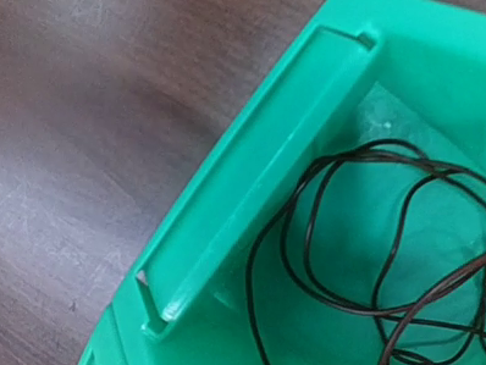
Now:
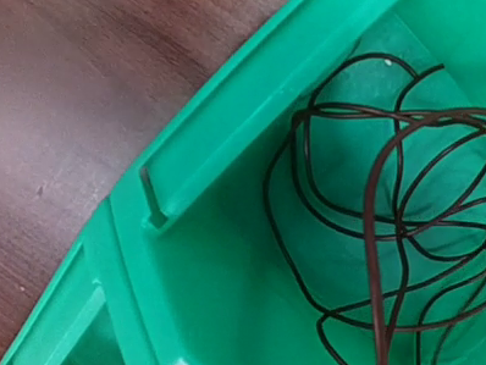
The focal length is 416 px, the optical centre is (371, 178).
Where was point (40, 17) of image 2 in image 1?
[59, 135]
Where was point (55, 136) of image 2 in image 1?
[84, 254]
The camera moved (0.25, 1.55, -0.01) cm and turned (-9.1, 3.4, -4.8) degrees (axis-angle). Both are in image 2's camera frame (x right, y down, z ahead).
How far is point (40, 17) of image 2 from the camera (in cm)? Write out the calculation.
Same point in image 1: (59, 135)
Lens distortion: too large to triangulate
Depth by eye ≈ 11.5 cm
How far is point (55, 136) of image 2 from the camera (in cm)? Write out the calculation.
Same point in image 1: (84, 254)
Lens distortion: too large to triangulate
Depth by eye ≈ 12.9 cm
